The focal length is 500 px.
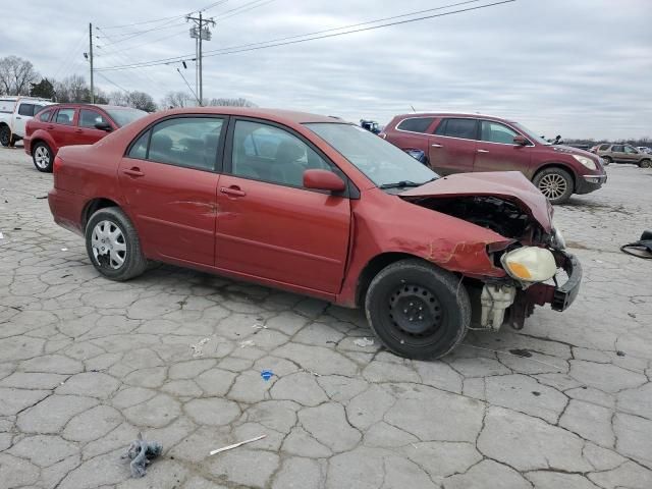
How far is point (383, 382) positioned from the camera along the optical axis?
304 cm

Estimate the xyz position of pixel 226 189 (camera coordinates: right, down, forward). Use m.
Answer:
(-0.75, -0.41, 3.75)

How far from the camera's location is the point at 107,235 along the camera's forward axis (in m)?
4.44

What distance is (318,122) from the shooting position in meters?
3.96

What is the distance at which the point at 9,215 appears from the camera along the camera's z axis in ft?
23.3

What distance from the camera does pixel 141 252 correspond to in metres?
4.37

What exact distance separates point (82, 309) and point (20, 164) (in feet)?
38.6

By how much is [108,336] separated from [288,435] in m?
1.67

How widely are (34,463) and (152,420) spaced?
1.76 ft

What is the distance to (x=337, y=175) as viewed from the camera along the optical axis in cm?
341

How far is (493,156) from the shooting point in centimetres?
1034

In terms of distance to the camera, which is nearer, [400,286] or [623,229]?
[400,286]

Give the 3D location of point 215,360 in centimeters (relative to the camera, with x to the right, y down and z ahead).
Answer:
(-71, 75, 322)

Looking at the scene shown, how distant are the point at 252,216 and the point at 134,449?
1831 millimetres

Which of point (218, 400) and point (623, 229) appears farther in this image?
point (623, 229)

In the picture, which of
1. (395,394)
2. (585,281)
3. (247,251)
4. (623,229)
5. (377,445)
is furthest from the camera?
(623,229)

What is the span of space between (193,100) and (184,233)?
126 feet

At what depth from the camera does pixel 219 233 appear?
12.5ft

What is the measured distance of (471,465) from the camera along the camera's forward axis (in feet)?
7.73

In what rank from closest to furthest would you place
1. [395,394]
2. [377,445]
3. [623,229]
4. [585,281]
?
[377,445], [395,394], [585,281], [623,229]

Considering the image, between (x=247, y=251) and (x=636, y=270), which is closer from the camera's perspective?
(x=247, y=251)

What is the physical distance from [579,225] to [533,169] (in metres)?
2.19

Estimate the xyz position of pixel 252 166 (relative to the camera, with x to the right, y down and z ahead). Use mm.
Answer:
(-559, -590, 3775)
